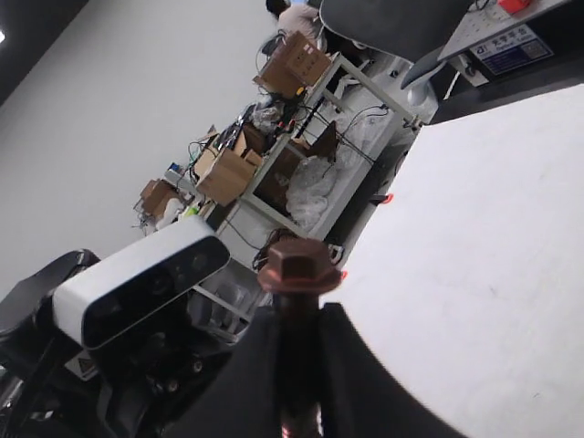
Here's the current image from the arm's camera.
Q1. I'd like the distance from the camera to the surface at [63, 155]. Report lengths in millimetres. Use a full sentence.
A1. From the viewpoint of this photo, the surface at [63, 155] is 3721 mm away.

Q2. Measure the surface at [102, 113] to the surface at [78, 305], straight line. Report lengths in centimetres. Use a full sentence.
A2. The estimated distance from the surface at [78, 305] to the surface at [102, 113] is 395.8 cm.

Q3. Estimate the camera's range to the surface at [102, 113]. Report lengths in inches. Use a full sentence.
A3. Looking through the camera, the surface at [102, 113] is about 148.5 in away.

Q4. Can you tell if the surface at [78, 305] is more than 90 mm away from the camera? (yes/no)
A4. Yes.

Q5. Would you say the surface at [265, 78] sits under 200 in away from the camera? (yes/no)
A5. Yes.

